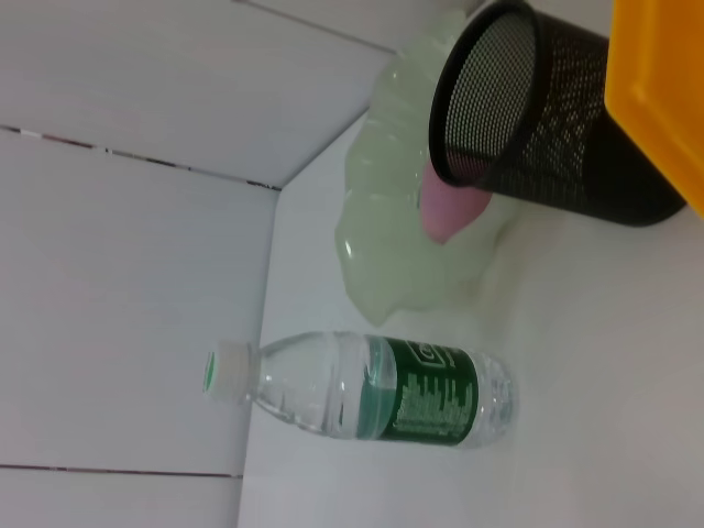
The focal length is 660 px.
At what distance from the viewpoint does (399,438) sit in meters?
0.37

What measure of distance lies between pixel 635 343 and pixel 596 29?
187 mm

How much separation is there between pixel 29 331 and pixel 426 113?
566 mm

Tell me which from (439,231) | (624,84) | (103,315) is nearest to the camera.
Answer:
(624,84)

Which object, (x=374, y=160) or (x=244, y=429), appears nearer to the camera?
(x=374, y=160)

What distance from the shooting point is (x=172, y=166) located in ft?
2.96

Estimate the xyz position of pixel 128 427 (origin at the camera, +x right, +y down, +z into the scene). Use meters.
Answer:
(-0.288, 0.202, 0.838)

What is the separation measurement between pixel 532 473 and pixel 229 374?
0.571ft

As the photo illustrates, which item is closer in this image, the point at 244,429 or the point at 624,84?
the point at 624,84

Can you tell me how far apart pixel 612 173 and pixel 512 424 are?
170mm

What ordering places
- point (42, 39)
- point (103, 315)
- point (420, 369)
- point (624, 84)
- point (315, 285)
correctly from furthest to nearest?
point (103, 315) > point (315, 285) > point (42, 39) > point (420, 369) > point (624, 84)

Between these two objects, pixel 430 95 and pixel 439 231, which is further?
pixel 430 95

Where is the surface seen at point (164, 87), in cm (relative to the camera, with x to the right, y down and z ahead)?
(-20.0, -18.3, 68.9)

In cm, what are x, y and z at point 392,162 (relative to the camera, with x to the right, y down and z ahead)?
(2.7, -8.4, 53.9)

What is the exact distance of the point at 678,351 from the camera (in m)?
0.30

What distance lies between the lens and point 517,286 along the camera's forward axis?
1.345ft

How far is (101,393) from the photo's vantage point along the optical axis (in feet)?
2.72

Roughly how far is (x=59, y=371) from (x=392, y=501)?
498 millimetres

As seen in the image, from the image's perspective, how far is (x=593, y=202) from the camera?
30.3 cm

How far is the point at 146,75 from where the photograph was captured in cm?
66.8

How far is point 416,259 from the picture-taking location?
19.85 inches

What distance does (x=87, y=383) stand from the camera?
825 millimetres

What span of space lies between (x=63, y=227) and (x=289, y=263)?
284 millimetres
